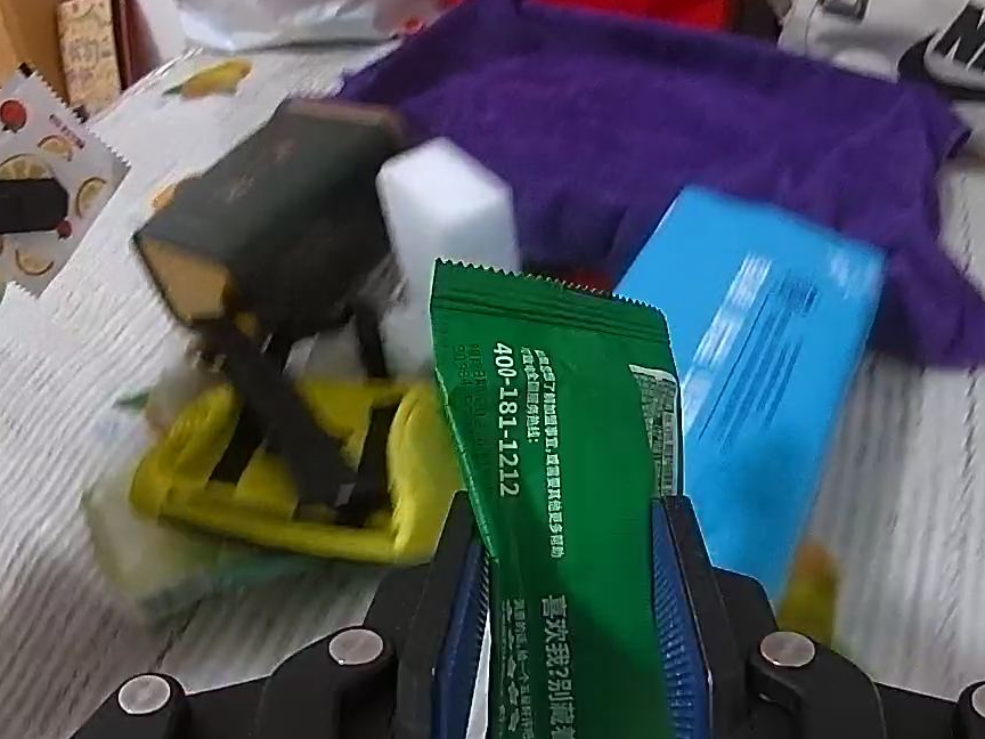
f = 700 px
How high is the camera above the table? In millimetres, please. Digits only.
220

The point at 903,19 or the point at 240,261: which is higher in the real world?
point at 903,19

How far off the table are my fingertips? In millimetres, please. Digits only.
100

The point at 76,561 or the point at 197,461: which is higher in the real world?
point at 197,461

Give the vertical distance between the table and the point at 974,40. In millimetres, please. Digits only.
79

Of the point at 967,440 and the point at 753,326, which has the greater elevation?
point at 753,326

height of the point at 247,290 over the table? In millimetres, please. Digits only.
47

